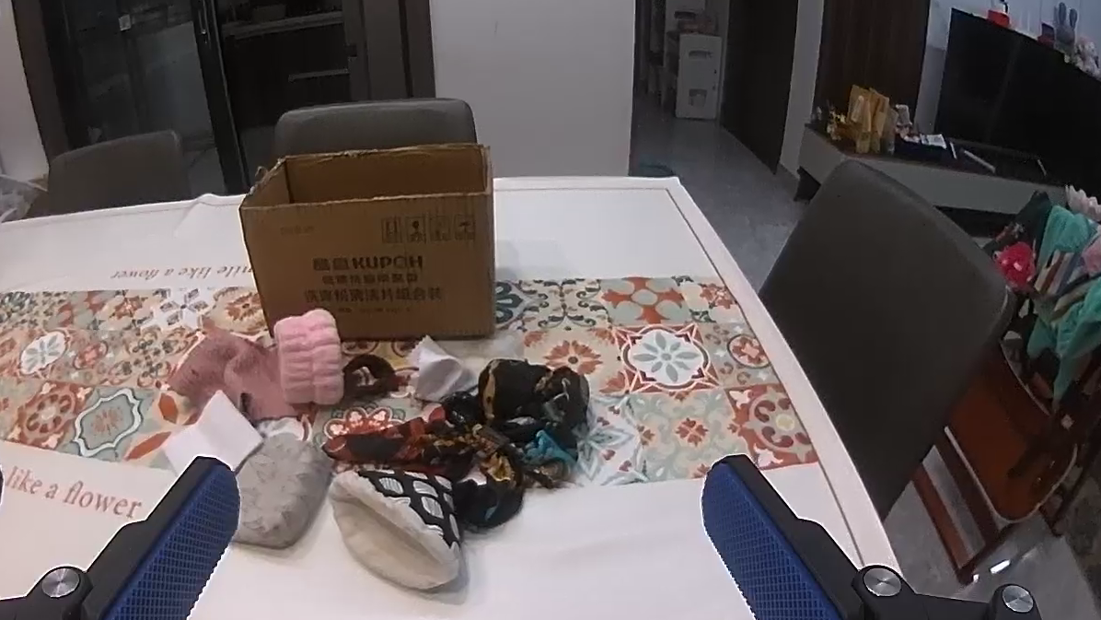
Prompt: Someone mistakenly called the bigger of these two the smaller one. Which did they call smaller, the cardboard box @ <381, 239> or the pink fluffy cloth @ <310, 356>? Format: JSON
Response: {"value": "the cardboard box"}

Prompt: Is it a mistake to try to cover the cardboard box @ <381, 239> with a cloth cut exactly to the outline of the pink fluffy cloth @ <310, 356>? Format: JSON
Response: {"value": "yes"}

